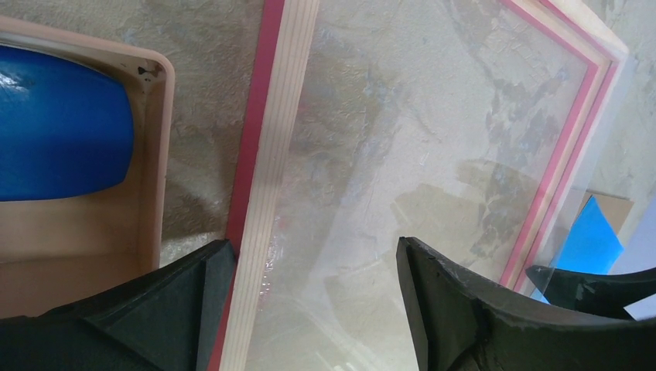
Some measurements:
pixel (x=640, y=184) camera range: 21.3 inches
Euclidean distance pixel (x=305, y=146) to pixel (x=565, y=70): 10.0 inches
dist pixel (x=640, y=184) to pixel (x=175, y=159): 27.6 inches
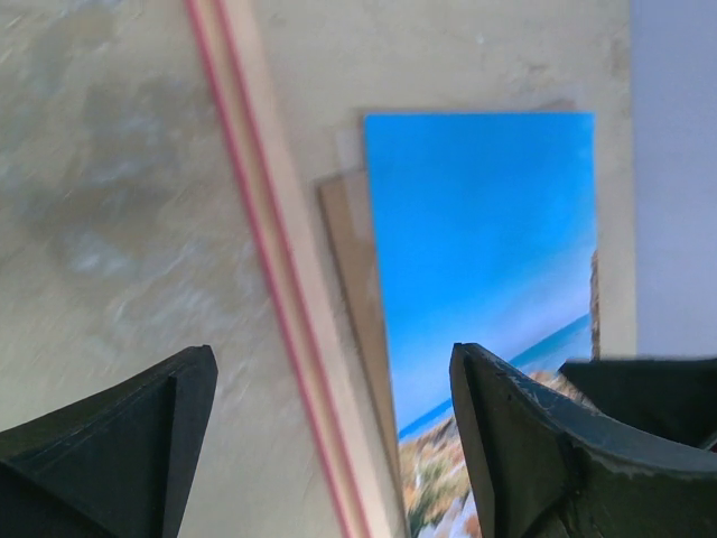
pixel (x=592, y=39) camera range: 18.4 inches
Euclidean distance pixel (x=592, y=39) to pixel (x=524, y=467): 19.6 inches
dist pixel (x=263, y=150) to pixel (x=344, y=428): 6.5 inches
